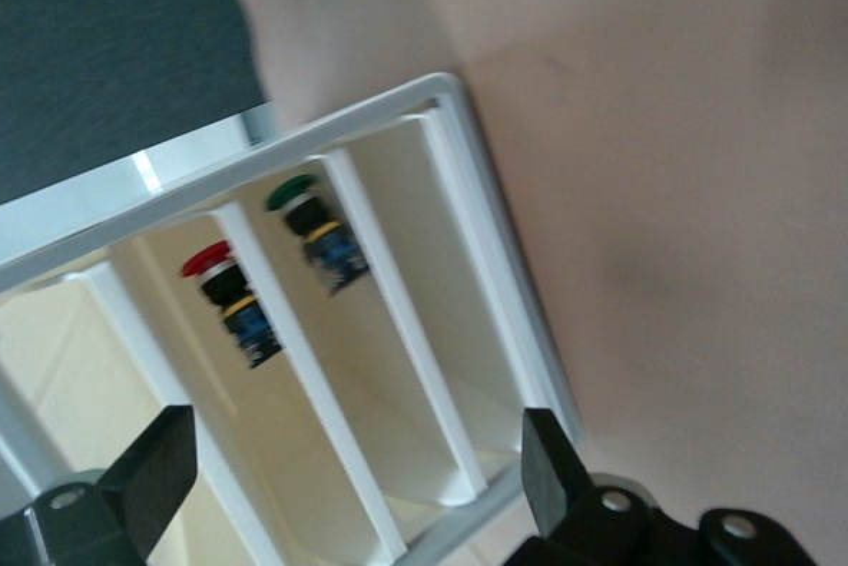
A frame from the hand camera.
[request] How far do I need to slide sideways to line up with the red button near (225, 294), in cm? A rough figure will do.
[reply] Best guess: 9 cm left.
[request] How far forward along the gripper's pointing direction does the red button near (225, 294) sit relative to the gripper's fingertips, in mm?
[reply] The red button near (225, 294): 168 mm.
